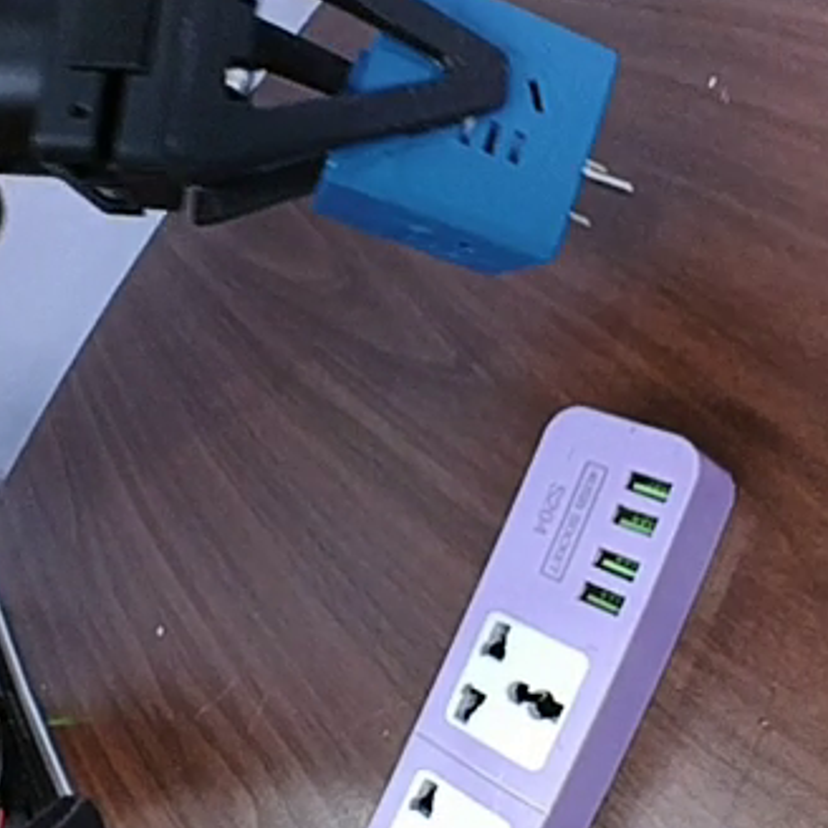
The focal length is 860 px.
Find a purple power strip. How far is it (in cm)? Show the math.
Pixel: (614, 526)
Edge pixels: (450, 651), (632, 733)
Apparent size = √((632 − 450)² + (733 − 651)²) = 200 px
Physical size ≈ 5.5 cm
Depth = focal length × physical size ÷ apparent size = 860 × 5.5 ÷ 200 = 23.6 cm
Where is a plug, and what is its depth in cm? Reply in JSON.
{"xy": [480, 193], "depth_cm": 19.5}
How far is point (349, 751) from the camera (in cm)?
27.7
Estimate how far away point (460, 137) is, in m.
0.194
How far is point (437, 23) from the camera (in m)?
0.183
